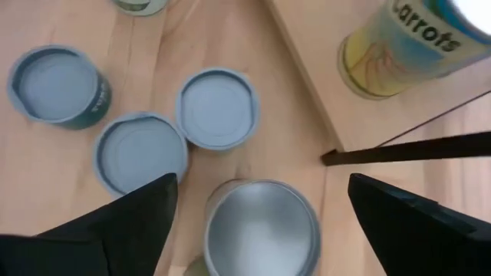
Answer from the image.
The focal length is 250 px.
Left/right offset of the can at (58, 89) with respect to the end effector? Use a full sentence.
The side offset from the fingertips to the can at (58, 89) works out to 0.162 m to the left.
